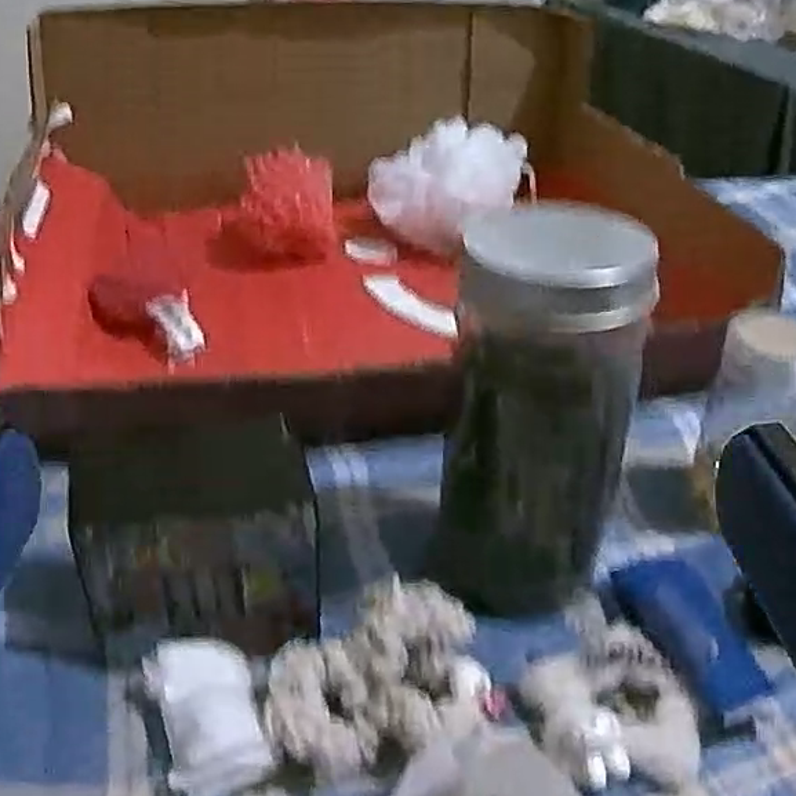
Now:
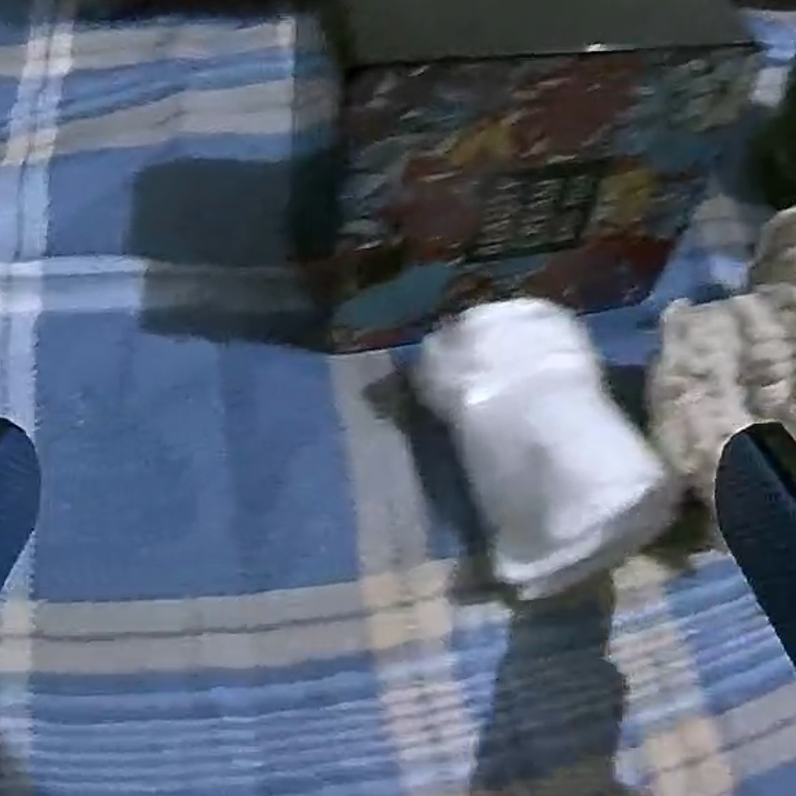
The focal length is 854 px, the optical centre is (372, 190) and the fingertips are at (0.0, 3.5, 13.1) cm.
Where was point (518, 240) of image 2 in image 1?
[199, 609]
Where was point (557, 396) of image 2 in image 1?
[212, 696]
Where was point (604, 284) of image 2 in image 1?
[273, 632]
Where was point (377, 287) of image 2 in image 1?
[122, 633]
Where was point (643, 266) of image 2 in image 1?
[302, 621]
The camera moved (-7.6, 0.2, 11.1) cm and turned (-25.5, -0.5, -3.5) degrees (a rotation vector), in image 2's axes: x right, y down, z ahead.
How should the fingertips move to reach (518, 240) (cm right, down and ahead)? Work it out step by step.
Same point in image 1: (199, 609)
Lens distortion: too large to triangulate
Depth by eye: about 14.2 cm
Right of the camera = (x - centre x) * depth / focal length = (518 - 372) * 14.2 / 854 = 2.4 cm
Down from the camera = (y - centre y) * depth / focal length = (240 - 190) * 14.2 / 854 = 0.8 cm
Offset = (right, down, depth) - fingertips = (2.4, 0.8, 14.2) - (0.0, 3.5, 13.1) = (2.4, -2.7, 1.1) cm
If I closed now, would that point be between the fingertips? no
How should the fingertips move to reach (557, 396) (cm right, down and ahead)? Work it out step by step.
Same point in image 1: (212, 696)
Lens distortion: too large to triangulate
Depth by eye: about 12.6 cm
Right of the camera: about 2.8 cm
Down from the camera: about 3.2 cm
Offset = (right, down, depth) - fingertips = (2.8, 3.2, 12.6) - (0.0, 3.5, 13.1) = (2.8, -0.3, -0.5) cm
If I closed now, would that point be between the fingertips? maybe
